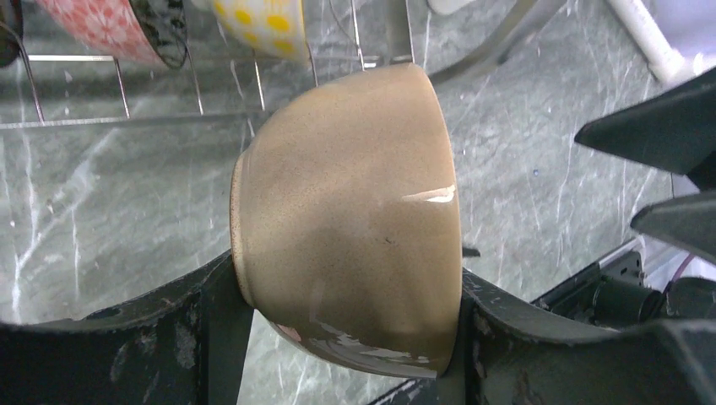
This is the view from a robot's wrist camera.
From where this photo was taken, how far away is the point at (278,134)?
Answer: The point at (278,134) sits about 103 millimeters away.
The point at (576,158): how much farther than the point at (224,158)?
Answer: Looks like 182 millimeters.
How long would a straight line from the point at (652,47) to the point at (686,89) be?
Answer: Roughly 398 millimeters in a straight line.
quick q: the point at (433,114) under 50 millimeters from the cam? Write 1 for yes and 0 for no.
Answer: 0
Report the point-to-point distance between the point at (203,148) and the point at (433,114).
Answer: That's roughly 214 millimeters.
Quick check: how far is the point at (224,158) from the point at (576,158)?
Answer: Roughly 416 millimeters in a straight line.
